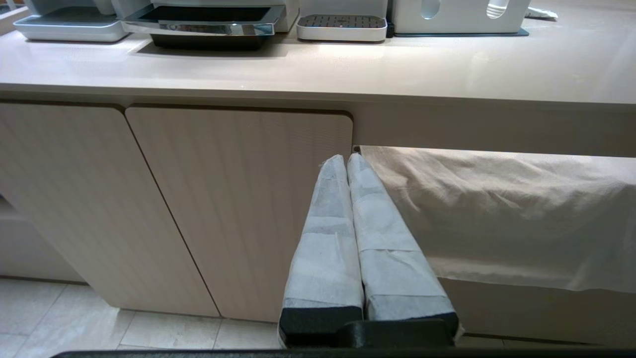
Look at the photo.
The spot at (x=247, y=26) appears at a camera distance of 58 cm.
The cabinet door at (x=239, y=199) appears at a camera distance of 68 cm.
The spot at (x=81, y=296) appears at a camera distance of 122 cm.
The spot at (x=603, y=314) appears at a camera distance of 91 cm.
